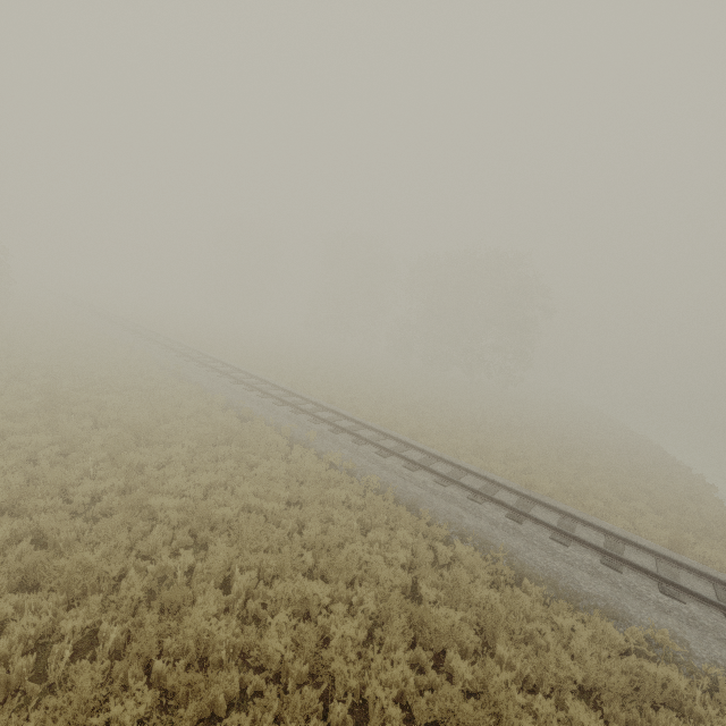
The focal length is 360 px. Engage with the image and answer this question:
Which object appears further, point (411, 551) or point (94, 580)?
point (411, 551)

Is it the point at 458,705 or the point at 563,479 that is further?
the point at 563,479

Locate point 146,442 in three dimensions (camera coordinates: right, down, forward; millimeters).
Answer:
(-6944, 2570, 11664)

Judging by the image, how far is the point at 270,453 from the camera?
40.8 ft

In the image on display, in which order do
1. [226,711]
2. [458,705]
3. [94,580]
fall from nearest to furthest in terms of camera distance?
[226,711], [458,705], [94,580]

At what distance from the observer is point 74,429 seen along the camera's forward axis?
1100 cm

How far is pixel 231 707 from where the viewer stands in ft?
16.2

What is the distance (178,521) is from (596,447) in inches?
979

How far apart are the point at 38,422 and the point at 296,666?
10.2m

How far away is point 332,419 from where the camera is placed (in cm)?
1664

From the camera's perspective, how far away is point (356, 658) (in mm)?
5492

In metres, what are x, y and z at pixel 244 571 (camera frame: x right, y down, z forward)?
(-2.35, 4.12, 7.18)

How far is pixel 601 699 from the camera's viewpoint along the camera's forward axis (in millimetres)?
6188

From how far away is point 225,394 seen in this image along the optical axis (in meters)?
17.6

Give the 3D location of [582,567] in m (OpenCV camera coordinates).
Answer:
(5.57, 5.20, 9.21)

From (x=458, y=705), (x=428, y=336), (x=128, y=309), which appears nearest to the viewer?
(x=458, y=705)

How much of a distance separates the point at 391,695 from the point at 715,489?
2400cm

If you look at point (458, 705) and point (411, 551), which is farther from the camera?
point (411, 551)

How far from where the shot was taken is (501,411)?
31.6 meters

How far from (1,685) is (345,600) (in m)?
4.94

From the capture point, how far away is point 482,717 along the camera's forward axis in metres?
5.32
